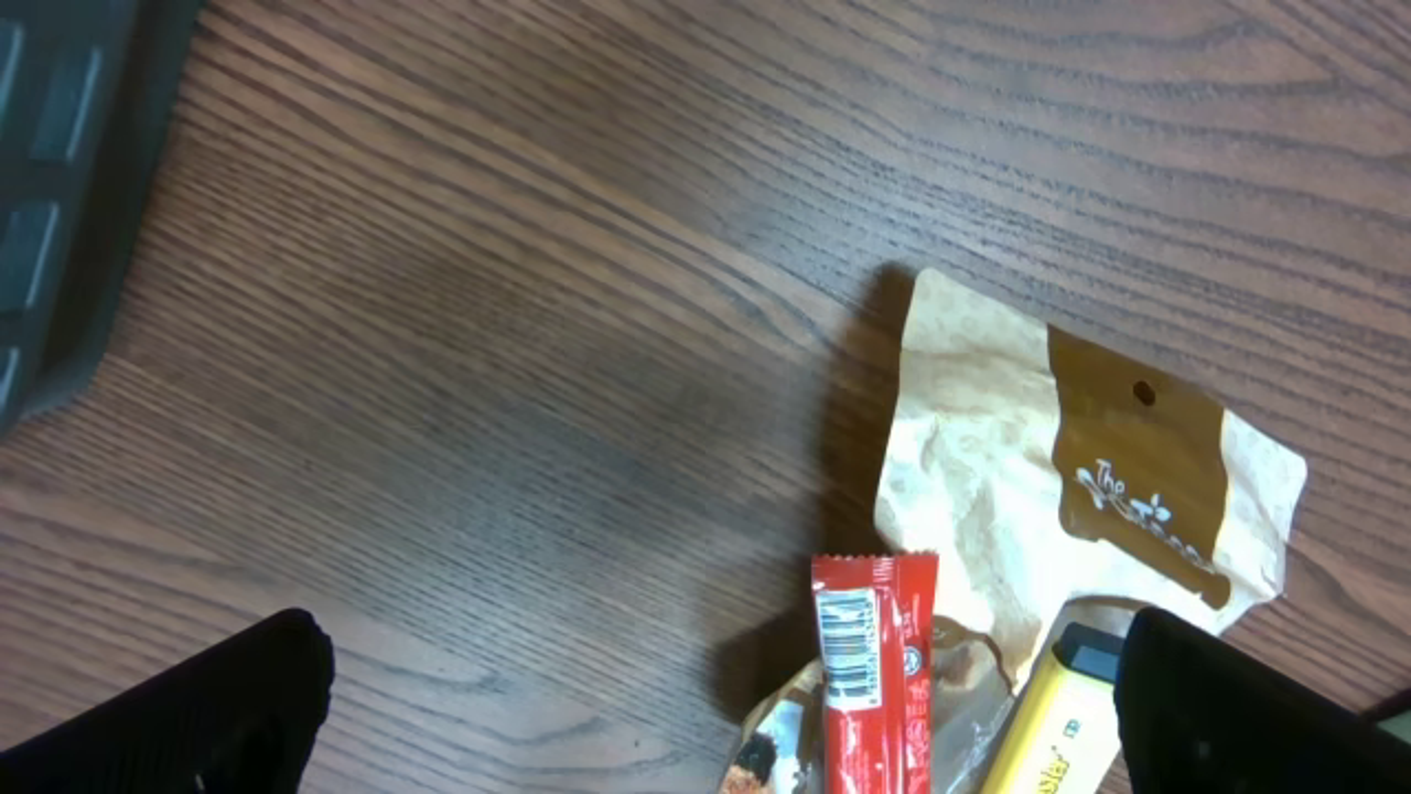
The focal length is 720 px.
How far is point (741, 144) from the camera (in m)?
0.20
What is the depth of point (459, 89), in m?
0.20
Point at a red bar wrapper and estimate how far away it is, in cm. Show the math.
Position in the image: (874, 592)
Opposite edges: (825, 673), (929, 673)
Apparent span = 929 - 825 = 104 px
Physical span ≈ 2.8 cm
Depth = focal length * physical span / apparent span = 720 * 2.8 / 104 = 19.4 cm
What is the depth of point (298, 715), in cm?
8.7
